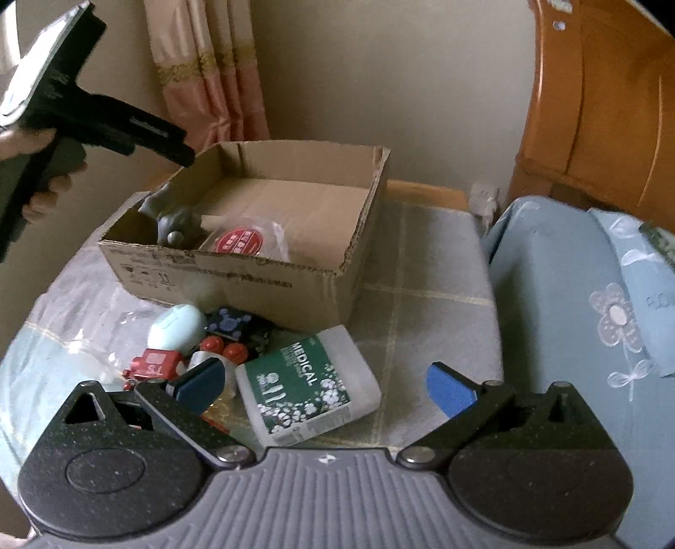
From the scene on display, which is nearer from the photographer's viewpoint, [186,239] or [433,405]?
[433,405]

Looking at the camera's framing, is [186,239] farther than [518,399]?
Yes

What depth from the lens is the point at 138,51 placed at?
47.9 cm

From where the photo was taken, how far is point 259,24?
672 mm

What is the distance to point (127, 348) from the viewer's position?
258mm

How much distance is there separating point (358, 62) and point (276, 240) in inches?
29.34

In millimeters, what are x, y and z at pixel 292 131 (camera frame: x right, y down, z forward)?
(-110, -514, 930)

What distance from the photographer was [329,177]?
0.410 metres

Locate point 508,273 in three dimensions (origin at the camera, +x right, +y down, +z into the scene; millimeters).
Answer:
(378, -34, 576)

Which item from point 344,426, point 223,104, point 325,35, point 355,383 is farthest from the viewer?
point 325,35

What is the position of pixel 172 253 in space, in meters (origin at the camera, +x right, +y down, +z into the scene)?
(-0.123, -0.030, 0.230)

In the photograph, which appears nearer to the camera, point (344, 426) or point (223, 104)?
point (344, 426)

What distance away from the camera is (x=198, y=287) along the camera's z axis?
253mm

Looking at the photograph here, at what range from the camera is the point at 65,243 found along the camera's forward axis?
496 millimetres

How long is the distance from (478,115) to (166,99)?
2.693ft

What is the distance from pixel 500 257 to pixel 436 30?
0.616 m

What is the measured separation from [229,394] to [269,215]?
0.228 metres

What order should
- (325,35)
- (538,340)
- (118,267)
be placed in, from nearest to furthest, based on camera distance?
(118,267)
(538,340)
(325,35)

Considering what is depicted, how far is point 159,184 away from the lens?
48.4 cm

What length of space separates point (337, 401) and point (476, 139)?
0.865m

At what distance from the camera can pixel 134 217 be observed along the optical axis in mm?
294

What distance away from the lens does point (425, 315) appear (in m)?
0.276

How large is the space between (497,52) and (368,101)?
0.406 m
